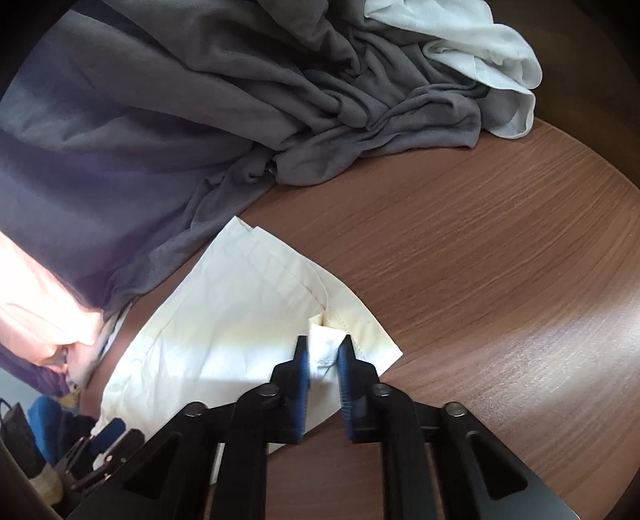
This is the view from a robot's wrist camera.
true distance the wooden table near (500, 240) to the point at (211, 363) = 22cm
the wooden table near (500, 240) vs the point at (211, 363) closest = the wooden table near (500, 240)
the point at (505, 347) to the point at (285, 260) straight line = 16cm
the point at (270, 340) depth value = 16cm
shallower of the point at (301, 176) and the point at (285, 260) = the point at (285, 260)
camera range to the point at (505, 347) = 9cm
the point at (293, 140) camera depth = 24cm
range to the point at (219, 236) = 26cm
